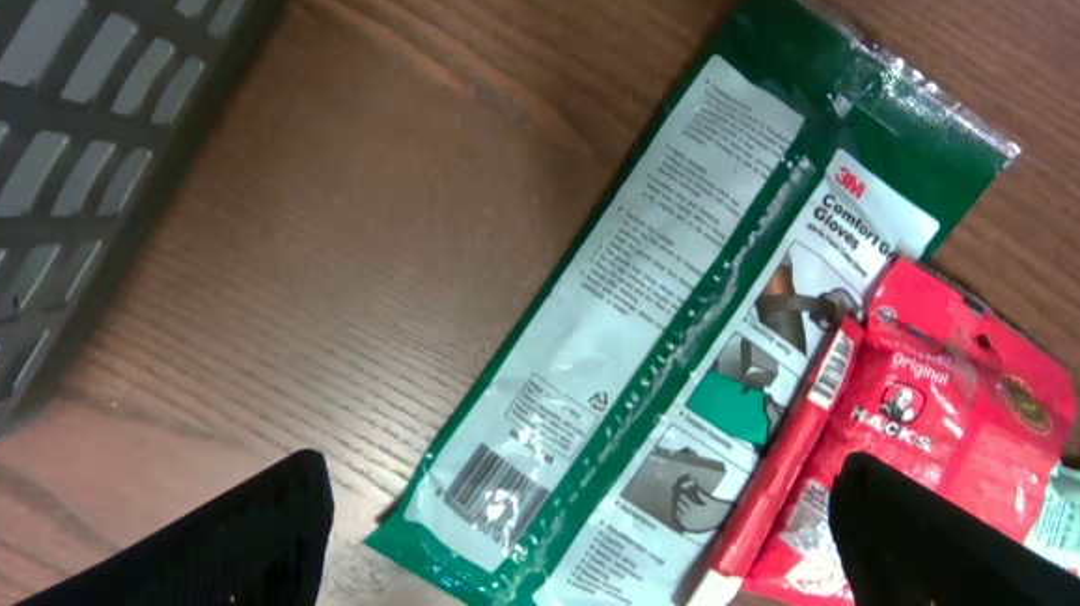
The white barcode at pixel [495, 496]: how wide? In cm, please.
It's about 3.7 cm across.

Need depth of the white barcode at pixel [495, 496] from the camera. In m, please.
The depth is 0.258 m.

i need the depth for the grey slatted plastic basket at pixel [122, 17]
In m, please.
It's roughly 0.160 m from the lens.

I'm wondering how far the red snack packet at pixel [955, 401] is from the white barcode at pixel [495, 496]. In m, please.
Roughly 0.196 m.

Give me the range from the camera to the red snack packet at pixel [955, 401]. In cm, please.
That's 24.8 cm.

